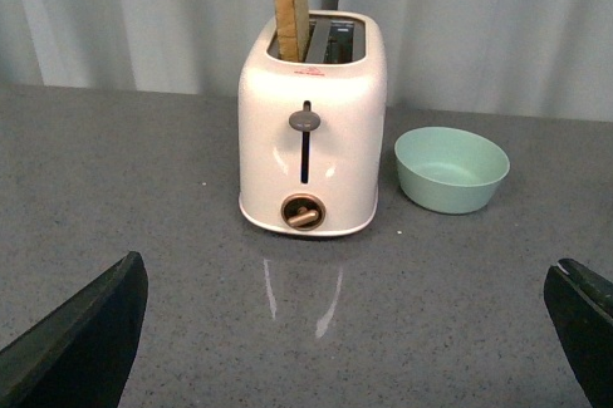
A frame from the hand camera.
How far should the end effector advance along its axis to be level with the cream toaster (cm)? Leave out the unit.
27.6
